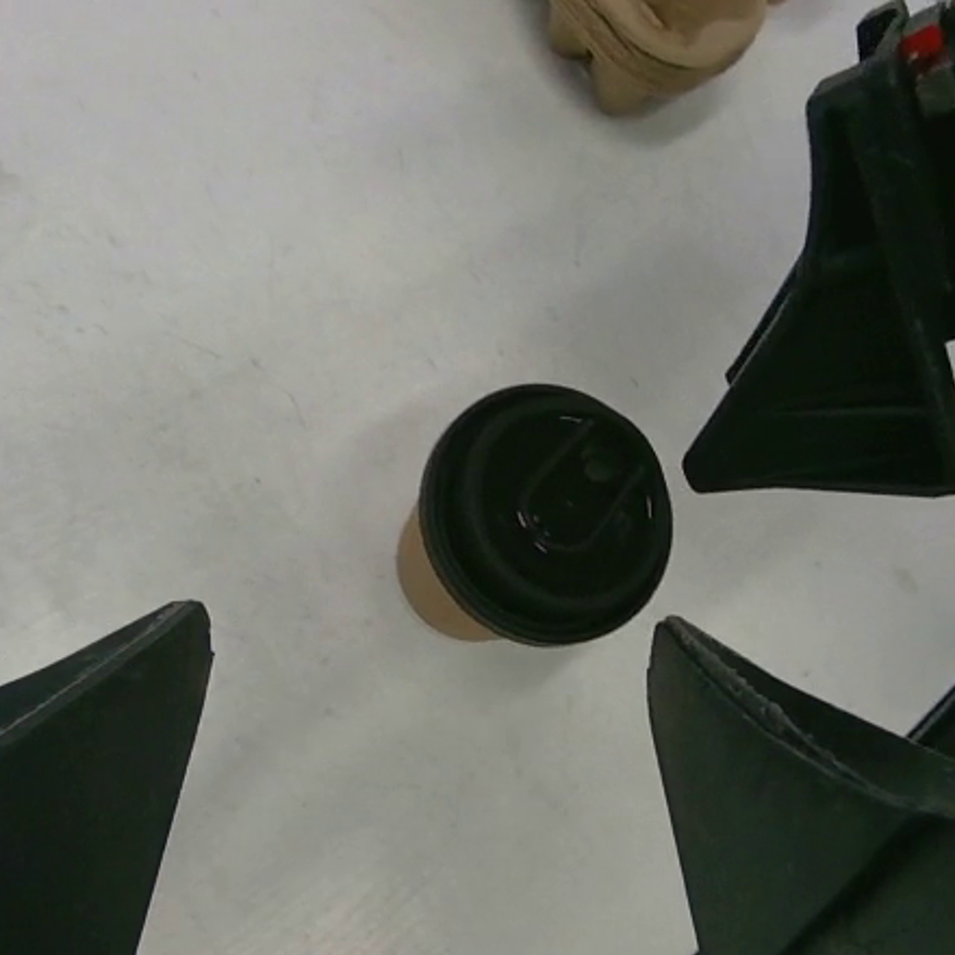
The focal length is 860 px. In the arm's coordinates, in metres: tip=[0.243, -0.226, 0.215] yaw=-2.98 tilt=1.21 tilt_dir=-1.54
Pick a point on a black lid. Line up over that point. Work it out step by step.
Black lid: at (541, 498)
Going straight down, the gripper lands at: (273, 717)
Gap right in the image ≈ 0.066 m
Gap up in the image ≈ 0.062 m
Image right, in the arm's axes = (cos(yaw), sin(yaw)) = (cos(-2.98), sin(-2.98)) = (-0.987, -0.161)
Image up, in the arm's axes = (-sin(yaw), cos(yaw)) = (0.161, -0.987)
Move = gap right × image right + gap up × image up = 0.066 × (-0.987, -0.161) + 0.062 × (0.161, -0.987) = (-0.055, -0.072) m
New position = tip + move = (0.243, -0.226) + (-0.055, -0.072) = (0.188, -0.298) m
Length of the move = √((-0.055)² + (-0.072)²) = 0.091 m
Lined up to begin with (within 0.02 m)? 0.091 ≥ 0.02, so no
